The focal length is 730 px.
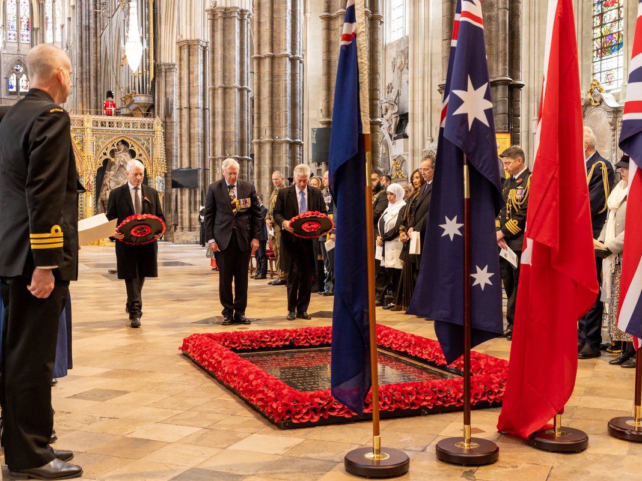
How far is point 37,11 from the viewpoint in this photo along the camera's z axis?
52.1 metres

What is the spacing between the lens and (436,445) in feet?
12.3

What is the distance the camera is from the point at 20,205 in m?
3.48

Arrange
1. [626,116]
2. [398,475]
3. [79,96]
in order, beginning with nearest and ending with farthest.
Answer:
[398,475]
[626,116]
[79,96]

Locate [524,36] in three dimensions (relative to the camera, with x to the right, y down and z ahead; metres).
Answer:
(5.91, -5.92, 21.15)

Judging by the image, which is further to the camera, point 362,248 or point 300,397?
point 300,397

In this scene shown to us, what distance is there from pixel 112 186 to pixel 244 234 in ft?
70.1

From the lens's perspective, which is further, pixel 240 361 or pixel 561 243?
pixel 240 361

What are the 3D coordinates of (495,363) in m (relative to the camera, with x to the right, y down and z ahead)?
(1.27, 0.90, 5.33)

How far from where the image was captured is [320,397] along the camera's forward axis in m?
4.42

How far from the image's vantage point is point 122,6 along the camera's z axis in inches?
1375

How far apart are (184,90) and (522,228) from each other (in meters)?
22.8

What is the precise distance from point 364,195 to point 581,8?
65.2 ft

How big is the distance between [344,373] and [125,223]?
4.69 metres

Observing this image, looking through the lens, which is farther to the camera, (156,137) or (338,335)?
(156,137)

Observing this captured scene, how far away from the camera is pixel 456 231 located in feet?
12.6

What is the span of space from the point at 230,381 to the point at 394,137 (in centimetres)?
2492

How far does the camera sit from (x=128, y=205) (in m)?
8.12

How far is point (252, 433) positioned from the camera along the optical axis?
420 centimetres

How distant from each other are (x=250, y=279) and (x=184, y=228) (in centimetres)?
1436

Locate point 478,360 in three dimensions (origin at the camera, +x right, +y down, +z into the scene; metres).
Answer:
(1.19, 0.91, 5.50)

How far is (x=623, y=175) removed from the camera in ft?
18.6

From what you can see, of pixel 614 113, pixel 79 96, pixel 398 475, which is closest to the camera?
pixel 398 475
